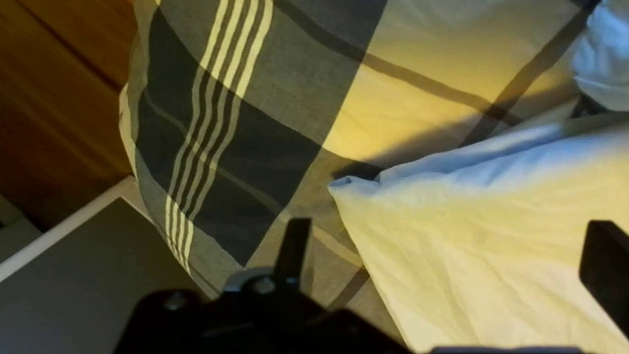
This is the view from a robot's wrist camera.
- How far does the camera sit from the point at (117, 282)?
- 1.51 m
- Report the depth value at the point at (78, 235).
- 1.56 m
- What distance separates the point at (100, 102) from the camera?
- 1.71 m
- The point at (138, 230) vs the point at (405, 55): is the first one farther from the camera?
- yep
